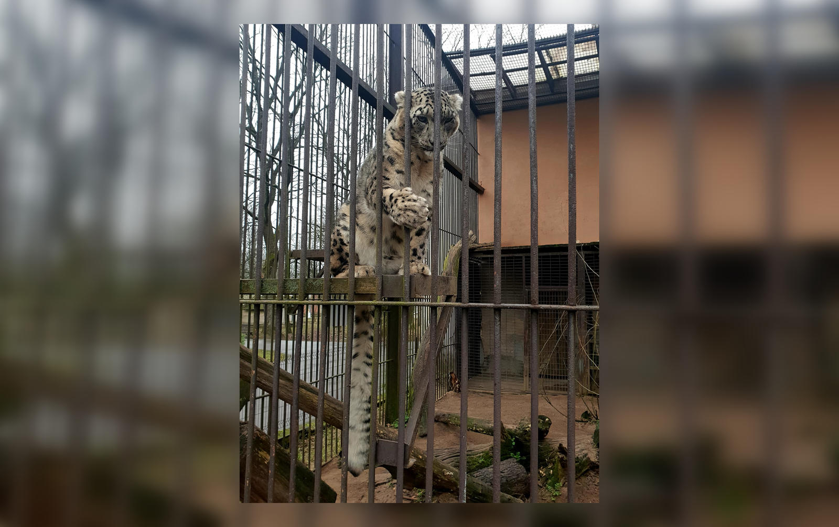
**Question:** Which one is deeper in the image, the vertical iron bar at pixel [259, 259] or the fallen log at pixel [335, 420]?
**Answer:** the fallen log

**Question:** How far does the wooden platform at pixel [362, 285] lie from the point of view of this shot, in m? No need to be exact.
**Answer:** approximately 1.9 m

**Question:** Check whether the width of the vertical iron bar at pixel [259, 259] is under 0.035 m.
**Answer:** yes

